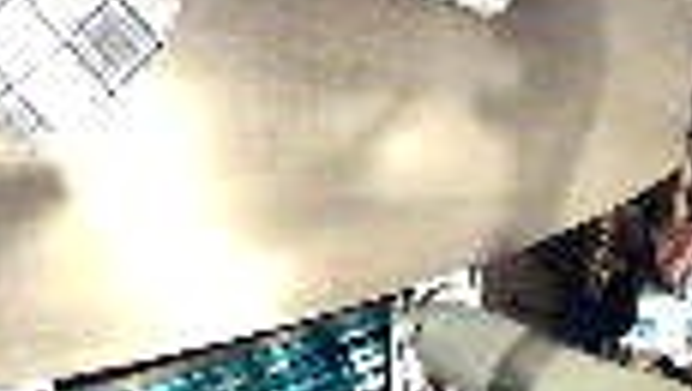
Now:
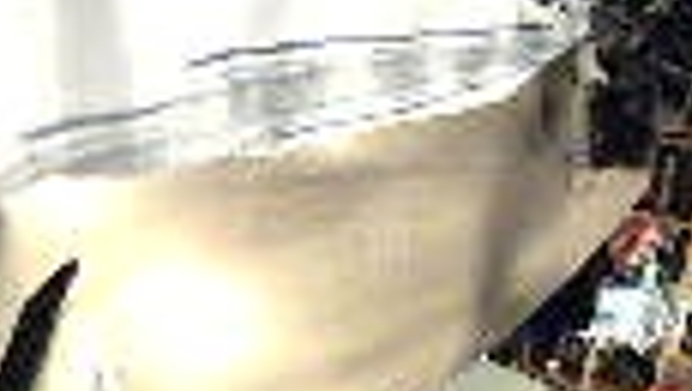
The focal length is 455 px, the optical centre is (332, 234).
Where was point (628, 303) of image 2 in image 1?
[671, 313]
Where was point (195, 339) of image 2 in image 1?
[113, 153]
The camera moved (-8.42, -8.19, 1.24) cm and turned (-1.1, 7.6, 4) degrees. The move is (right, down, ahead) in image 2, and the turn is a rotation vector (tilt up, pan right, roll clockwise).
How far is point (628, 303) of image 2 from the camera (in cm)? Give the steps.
Same point in image 1: (671, 313)
Lens distortion: too large to triangulate
Depth by eye ≈ 142.7 cm
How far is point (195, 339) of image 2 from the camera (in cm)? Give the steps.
Same point in image 1: (113, 153)
Lens distortion: too large to triangulate
Depth by eye ≈ 18.9 cm
